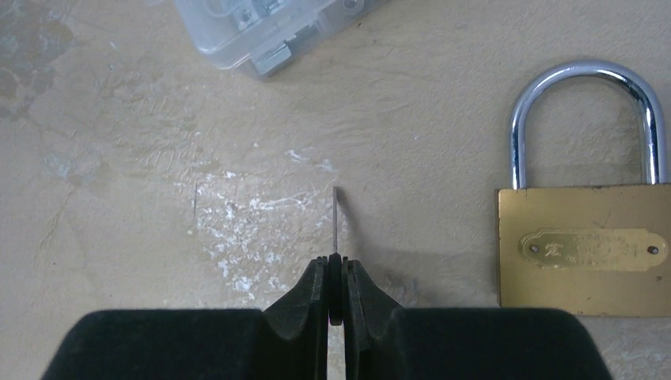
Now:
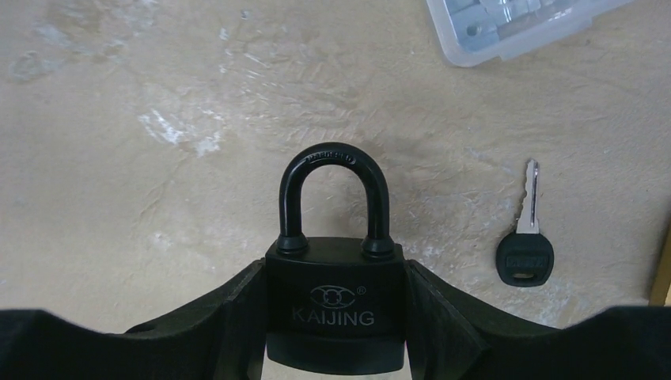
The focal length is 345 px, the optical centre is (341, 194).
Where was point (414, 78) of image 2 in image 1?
[236, 97]
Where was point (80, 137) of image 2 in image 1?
out of view
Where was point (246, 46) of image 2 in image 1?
[112, 91]
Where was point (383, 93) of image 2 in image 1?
[214, 113]
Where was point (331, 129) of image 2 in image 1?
[178, 150]
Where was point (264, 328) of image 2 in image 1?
moved
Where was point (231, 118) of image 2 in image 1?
[104, 151]
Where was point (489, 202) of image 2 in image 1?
[316, 201]
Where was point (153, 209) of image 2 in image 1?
[49, 237]
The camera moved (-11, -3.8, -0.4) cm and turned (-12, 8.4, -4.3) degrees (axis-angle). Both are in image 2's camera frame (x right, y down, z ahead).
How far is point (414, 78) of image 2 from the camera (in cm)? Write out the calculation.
Match in image 1: (236, 97)
Lens distortion: small
Without the rotation = (236, 97) rotated by (12, -8.4, 4.3) degrees = (176, -7)
Disparity in x = 176 - 414 = -238 px
Pixels from centre = 176 - 341 = -165 px
Depth = (focal length * move right - pixels from centre * move ahead) / disparity = (345 * (-11) - (-165) * (-0.4)) / (-238) = (-3795 - 66) / (-238) = -3861 / (-238) = 16.2 cm
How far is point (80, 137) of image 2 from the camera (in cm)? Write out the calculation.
Match in image 1: out of view, so can't triangulate
Estimated depth: about 18.5 cm
